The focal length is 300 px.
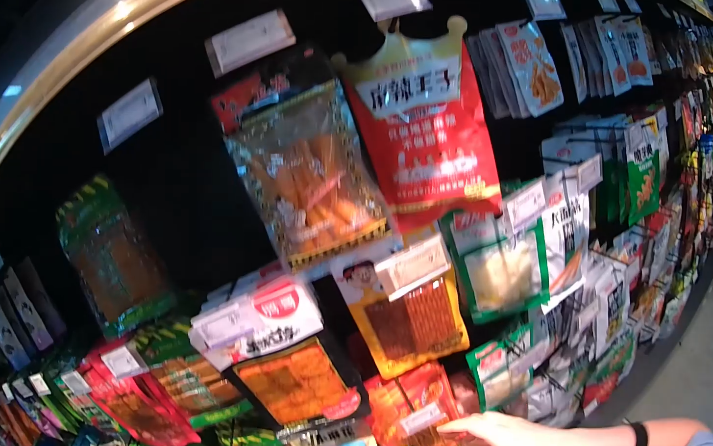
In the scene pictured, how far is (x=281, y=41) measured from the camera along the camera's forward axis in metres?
0.231

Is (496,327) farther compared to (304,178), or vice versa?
(496,327)

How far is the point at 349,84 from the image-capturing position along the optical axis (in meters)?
0.346

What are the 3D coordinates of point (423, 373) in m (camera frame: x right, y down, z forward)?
(0.130, 0.301, 0.538)

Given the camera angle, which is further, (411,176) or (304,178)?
(411,176)

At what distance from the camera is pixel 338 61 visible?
1.108 ft

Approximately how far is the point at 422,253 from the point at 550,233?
283mm

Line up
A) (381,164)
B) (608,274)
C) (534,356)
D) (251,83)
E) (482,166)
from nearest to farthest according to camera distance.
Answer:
(251,83), (482,166), (381,164), (534,356), (608,274)

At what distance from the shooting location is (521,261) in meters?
0.452

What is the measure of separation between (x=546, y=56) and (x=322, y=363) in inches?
23.00

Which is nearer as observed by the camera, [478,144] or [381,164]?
[478,144]

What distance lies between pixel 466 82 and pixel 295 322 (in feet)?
1.199

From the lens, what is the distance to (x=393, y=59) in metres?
0.313

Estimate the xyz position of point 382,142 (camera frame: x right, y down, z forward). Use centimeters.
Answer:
(3.1, -9.8, 35.7)

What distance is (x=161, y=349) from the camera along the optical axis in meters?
0.392

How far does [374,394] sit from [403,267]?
1.254 ft

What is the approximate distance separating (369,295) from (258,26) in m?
0.389

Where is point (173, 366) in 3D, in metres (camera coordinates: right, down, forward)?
(-0.317, 0.246, 0.405)

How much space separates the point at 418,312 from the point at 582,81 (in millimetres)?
582

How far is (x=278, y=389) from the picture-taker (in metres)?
0.408

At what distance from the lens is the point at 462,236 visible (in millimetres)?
447

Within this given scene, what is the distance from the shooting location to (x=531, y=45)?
0.344 metres

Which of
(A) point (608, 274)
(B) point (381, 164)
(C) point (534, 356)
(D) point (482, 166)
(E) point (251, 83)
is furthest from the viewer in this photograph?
(A) point (608, 274)
